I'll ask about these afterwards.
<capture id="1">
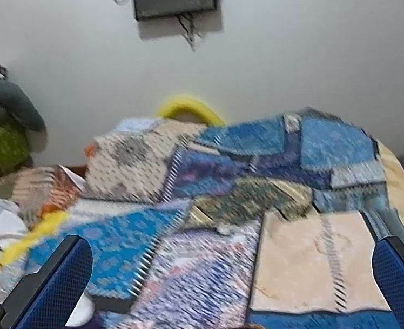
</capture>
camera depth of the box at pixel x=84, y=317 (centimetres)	35
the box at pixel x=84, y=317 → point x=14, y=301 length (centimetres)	32
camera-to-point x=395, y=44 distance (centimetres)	138
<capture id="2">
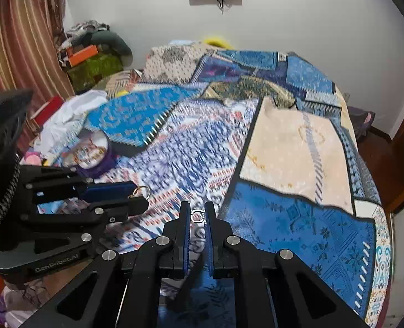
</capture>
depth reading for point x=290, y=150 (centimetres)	22
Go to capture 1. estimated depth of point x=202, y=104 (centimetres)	167
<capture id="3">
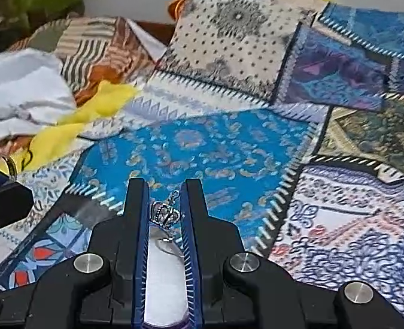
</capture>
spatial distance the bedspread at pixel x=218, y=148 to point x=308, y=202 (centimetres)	13
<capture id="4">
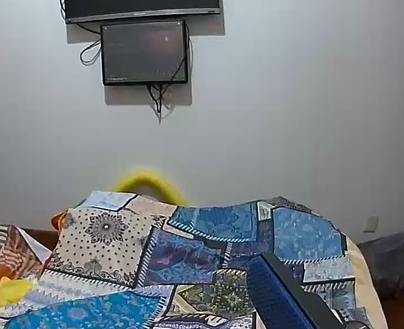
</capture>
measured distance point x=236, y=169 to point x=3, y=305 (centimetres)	128
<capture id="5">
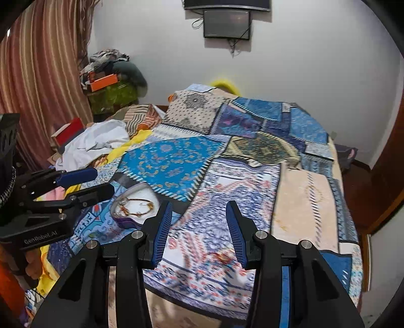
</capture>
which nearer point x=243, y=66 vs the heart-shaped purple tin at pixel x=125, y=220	heart-shaped purple tin at pixel x=125, y=220
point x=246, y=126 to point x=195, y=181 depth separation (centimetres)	30
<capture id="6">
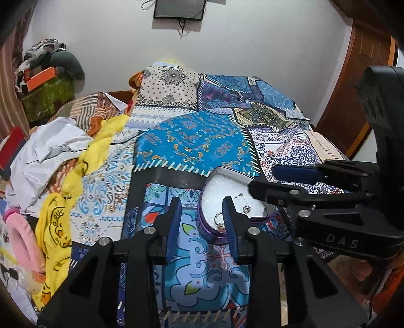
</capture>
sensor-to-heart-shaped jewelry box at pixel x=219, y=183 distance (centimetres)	21
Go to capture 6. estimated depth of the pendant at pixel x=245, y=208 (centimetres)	18
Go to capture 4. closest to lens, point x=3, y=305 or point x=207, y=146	point x=3, y=305
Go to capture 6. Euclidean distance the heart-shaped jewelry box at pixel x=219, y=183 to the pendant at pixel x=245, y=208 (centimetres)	5
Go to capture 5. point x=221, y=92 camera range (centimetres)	76
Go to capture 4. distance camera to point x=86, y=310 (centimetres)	54
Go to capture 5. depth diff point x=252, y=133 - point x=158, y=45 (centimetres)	-69
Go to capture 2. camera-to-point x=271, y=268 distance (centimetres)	6
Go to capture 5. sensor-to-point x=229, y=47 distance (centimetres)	105
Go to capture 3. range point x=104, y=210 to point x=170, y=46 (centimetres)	43
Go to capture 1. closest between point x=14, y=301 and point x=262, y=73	point x=14, y=301
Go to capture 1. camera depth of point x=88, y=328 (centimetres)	35
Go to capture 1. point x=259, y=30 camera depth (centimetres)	147
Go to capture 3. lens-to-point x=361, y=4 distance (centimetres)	130
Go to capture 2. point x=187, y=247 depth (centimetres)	8
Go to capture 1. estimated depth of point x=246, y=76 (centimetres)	158
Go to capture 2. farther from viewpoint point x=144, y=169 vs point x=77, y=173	point x=144, y=169
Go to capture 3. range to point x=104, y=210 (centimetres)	35
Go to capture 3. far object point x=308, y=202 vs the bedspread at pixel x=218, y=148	bedspread at pixel x=218, y=148
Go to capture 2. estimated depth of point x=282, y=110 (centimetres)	29
